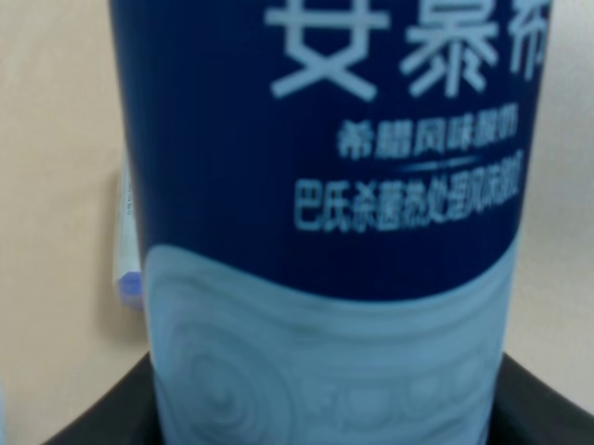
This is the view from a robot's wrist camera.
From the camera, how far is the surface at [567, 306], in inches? around 14.1in
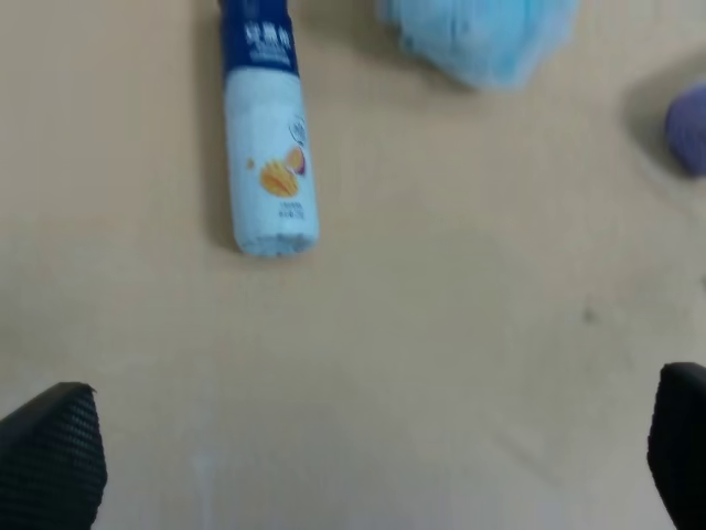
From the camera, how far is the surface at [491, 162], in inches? around 17.6in
